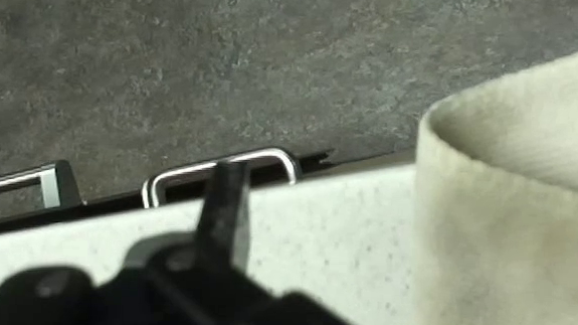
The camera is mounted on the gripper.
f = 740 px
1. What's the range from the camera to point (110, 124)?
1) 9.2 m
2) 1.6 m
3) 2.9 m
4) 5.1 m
2
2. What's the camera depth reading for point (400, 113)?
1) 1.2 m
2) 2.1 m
1
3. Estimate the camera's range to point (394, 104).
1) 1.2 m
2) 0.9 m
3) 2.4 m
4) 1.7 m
1
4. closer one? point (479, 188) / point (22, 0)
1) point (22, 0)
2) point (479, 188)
2
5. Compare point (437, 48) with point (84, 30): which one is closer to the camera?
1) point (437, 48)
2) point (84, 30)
1
